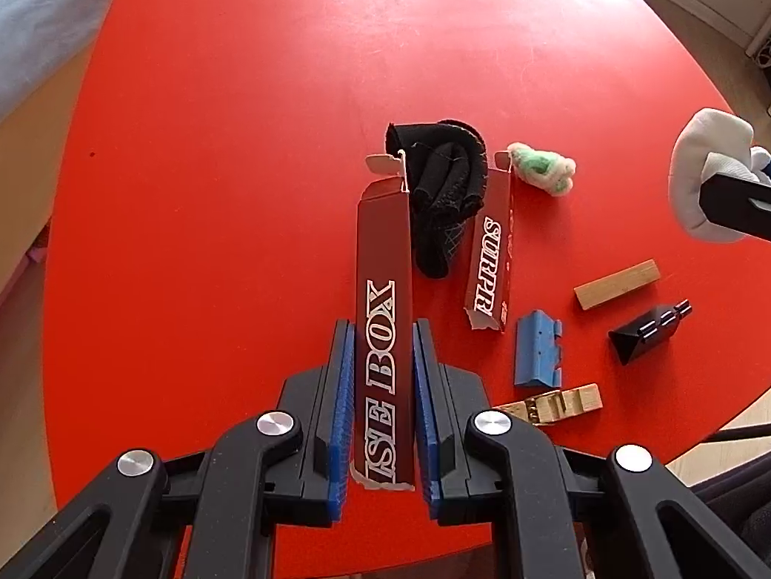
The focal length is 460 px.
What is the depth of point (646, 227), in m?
0.235
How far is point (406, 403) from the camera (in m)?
0.101
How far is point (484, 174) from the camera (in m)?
0.174
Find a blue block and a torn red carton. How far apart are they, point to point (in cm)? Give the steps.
Blue block: pixel (538, 352), depth: about 17.5 cm
Torn red carton: pixel (382, 453), depth: about 9.8 cm
Difference across the image: about 6.4 cm
Depth difference = 17.5 - 9.8 = 7.7 cm
Distance = sqrt(difference across the image^2 + depth difference^2) = sqrt(6.4^2 + 7.7^2) = 10.0 cm
